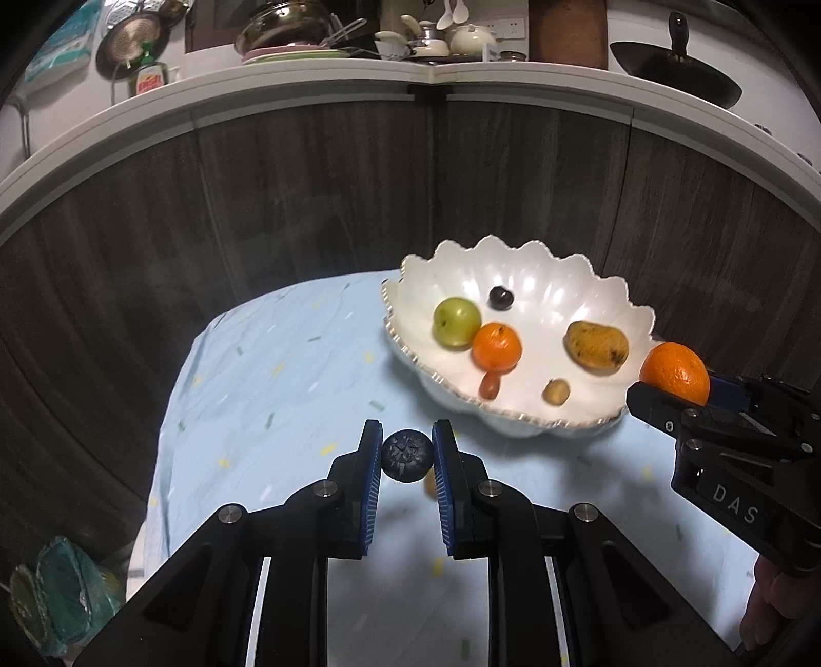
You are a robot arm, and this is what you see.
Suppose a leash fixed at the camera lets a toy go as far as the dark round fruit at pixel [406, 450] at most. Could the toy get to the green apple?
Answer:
No
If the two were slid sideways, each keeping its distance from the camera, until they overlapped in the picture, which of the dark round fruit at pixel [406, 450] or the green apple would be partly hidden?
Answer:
The green apple
